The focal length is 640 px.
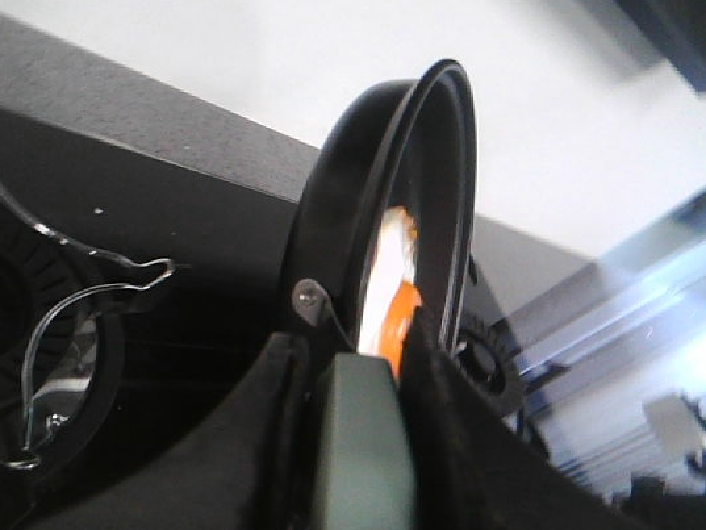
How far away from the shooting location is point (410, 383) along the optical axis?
11.2 cm

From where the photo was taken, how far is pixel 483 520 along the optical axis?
0.066m

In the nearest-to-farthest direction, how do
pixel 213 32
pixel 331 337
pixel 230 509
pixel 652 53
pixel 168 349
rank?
pixel 230 509 < pixel 331 337 < pixel 168 349 < pixel 213 32 < pixel 652 53

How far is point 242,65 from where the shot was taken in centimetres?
57.7

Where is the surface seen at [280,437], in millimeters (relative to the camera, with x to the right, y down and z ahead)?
(-10, 23, 88)

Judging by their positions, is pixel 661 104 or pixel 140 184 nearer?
pixel 140 184

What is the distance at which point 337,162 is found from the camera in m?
0.162

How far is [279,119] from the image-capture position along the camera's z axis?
0.649m

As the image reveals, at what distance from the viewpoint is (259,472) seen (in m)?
0.075

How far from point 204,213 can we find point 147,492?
0.452 metres

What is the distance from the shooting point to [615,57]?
692 millimetres

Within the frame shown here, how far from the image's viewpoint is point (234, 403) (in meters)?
0.094

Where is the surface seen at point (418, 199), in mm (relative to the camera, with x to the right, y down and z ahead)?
(29, -29, 284)

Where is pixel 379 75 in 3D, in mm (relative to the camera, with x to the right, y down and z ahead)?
(26, -187, 629)

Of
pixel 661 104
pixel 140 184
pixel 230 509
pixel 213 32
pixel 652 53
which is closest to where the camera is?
pixel 230 509

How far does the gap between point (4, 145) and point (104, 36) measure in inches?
6.11

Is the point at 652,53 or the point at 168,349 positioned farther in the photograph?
the point at 652,53

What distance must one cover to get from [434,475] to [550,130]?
2.464ft

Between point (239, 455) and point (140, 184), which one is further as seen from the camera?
point (140, 184)

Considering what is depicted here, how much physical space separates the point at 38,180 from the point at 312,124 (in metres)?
0.312

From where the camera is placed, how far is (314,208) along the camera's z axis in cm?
15.8

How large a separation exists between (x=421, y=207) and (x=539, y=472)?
213 mm

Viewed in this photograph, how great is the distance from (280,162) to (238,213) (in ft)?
0.385
